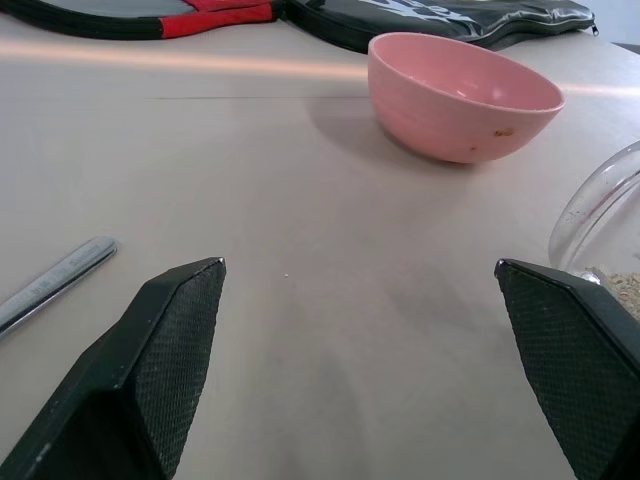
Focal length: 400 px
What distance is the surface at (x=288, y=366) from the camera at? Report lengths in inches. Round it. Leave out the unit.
6
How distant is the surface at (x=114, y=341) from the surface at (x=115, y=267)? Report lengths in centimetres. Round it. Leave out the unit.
11
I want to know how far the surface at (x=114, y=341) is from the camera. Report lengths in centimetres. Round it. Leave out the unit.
6
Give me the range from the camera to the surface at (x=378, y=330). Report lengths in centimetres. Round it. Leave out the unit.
16
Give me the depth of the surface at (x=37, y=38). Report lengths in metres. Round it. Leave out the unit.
0.30
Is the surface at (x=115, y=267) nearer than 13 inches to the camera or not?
yes
